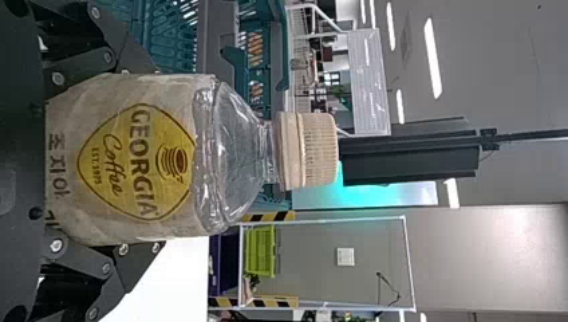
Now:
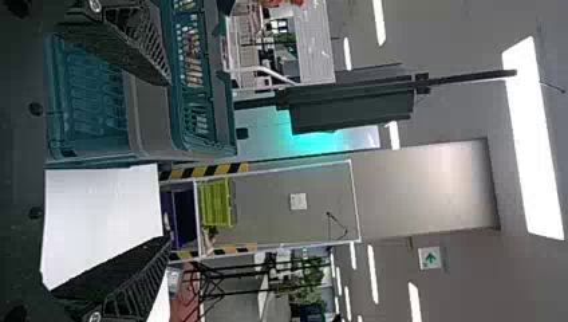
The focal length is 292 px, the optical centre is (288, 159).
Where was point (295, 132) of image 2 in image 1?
[346, 183]
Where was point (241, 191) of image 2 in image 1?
[287, 240]
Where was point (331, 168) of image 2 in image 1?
[383, 223]
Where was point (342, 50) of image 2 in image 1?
[394, 102]
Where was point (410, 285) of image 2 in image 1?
out of view
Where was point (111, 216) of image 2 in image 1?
[162, 262]
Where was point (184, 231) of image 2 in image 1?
[226, 277]
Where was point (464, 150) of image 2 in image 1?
[541, 215]
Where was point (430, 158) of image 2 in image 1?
[499, 221]
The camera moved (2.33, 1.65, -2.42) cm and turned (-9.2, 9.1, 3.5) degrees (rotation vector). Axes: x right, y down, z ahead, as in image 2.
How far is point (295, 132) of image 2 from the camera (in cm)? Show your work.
Match in image 1: (346, 183)
Lens distortion: small
Without the rotation = (346, 183) rotated by (9.2, -9.1, -3.5) degrees = (299, 134)
Parallax in x = 299 - 295 = 4 px, too small to triangulate
Estimated depth ≈ 173.1 cm
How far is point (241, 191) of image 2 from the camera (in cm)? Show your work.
Match in image 1: (287, 240)
Lens distortion: small
Without the rotation = (287, 240) rotated by (9.2, -9.1, -3.5) degrees = (244, 193)
Parallax in x = 244 - 241 = 3 px, too small to triangulate
Estimated depth ≈ 236.4 cm
